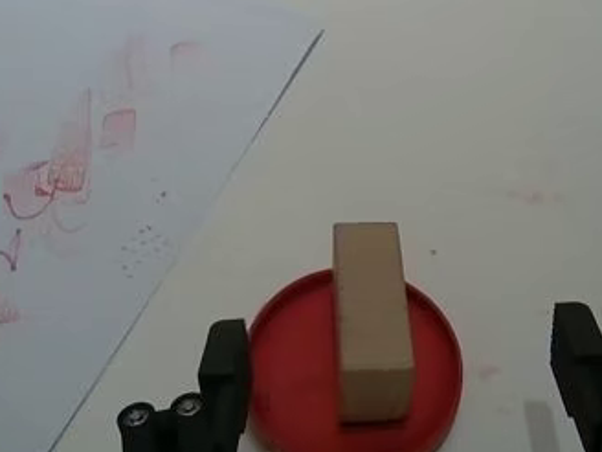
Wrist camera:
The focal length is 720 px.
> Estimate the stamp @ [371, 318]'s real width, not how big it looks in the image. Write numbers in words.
Twenty millimetres
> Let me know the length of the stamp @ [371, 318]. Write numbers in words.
Fifty-eight millimetres
